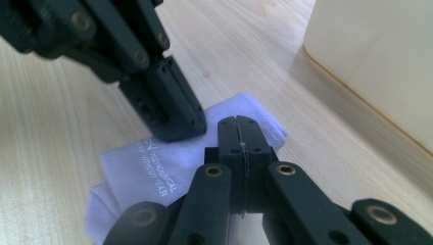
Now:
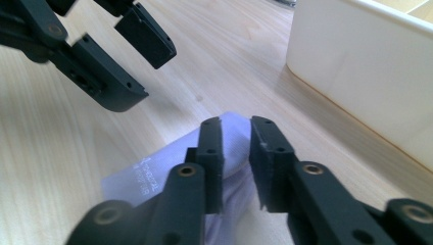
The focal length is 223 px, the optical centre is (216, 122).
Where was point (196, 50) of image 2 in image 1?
[205, 23]
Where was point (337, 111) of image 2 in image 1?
[355, 101]
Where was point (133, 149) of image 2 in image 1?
[130, 124]
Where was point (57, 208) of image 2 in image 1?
[42, 182]
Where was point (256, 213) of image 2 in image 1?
hidden
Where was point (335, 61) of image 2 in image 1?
[363, 43]
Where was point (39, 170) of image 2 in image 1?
[24, 139]
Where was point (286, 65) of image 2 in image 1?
[303, 48]
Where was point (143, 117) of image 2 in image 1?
hidden
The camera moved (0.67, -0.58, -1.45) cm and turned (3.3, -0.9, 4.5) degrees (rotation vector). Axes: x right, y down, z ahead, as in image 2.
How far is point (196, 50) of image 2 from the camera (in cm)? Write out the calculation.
Match in image 1: (205, 23)
Lens distortion: small
Without the rotation = (205, 23) rotated by (-3.3, 0.9, -4.5) degrees = (202, 39)
Shift in y = 39 - 50 = -11 px
Pixels from centre = 39 - 122 = -83 px
Depth = (focal length * move down - pixels from centre * move ahead) / shift = (223 * (-0.58) - (-83) * (-1.45)) / (-11) = (-129.34 - 120.35) / (-11) = -249.69 / (-11) = 22.7 cm
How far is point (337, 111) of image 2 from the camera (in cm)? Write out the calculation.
Match in image 1: (355, 101)
Lens distortion: small
Without the rotation = (355, 101) rotated by (-3.3, 0.9, -4.5) degrees = (358, 103)
Shift in x = 358 - 337 = 21 px
Pixels from centre = 358 - 216 = 142 px
Depth = (focal length * move right - pixels from centre * move ahead) / shift = (223 * 0.67 - 142 * (-1.45)) / 21 = (149.41 - (-205.9)) / 21 = 355.31 / 21 = 16.9 cm
